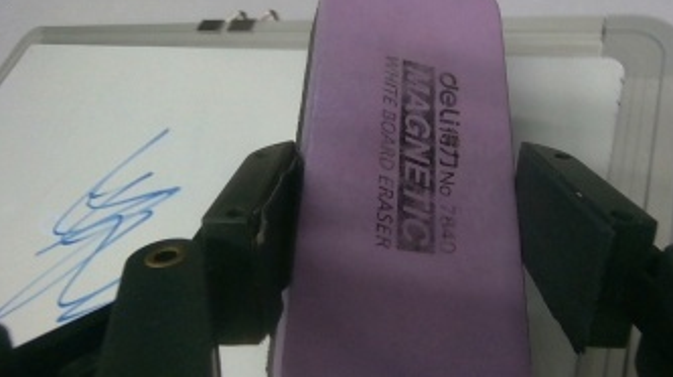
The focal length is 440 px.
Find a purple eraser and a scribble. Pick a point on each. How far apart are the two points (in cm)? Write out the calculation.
Purple eraser: at (402, 325), depth: about 8.0 cm
Scribble: at (110, 209), depth: about 21.8 cm
Difference in the image plane: about 13.3 cm
Depth difference = 21.8 - 8.0 = 13.8 cm
Distance = sqrt(difference in the image plane^2 + depth difference^2) = sqrt(13.3^2 + 13.8^2) = 19.2 cm
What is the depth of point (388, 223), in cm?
8.6
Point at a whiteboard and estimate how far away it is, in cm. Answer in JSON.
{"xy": [86, 169], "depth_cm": 24.3}
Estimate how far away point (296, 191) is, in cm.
8.9
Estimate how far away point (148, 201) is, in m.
0.209
